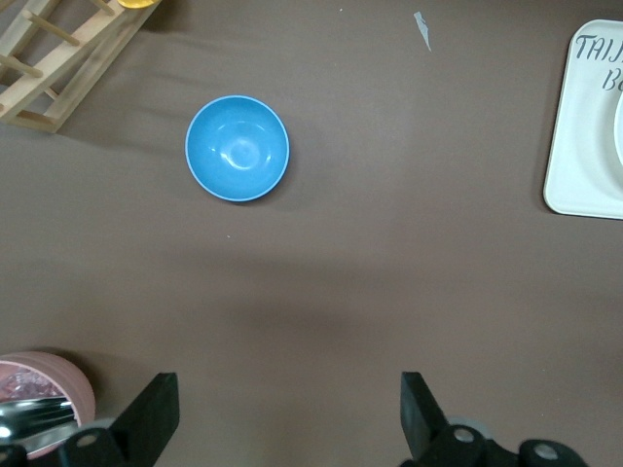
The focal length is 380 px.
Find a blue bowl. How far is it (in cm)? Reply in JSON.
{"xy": [237, 138], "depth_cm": 52.0}
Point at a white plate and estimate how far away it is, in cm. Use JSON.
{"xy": [585, 169], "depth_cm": 54.1}
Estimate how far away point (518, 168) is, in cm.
54.3
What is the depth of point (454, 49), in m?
0.52
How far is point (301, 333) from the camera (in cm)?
57.9
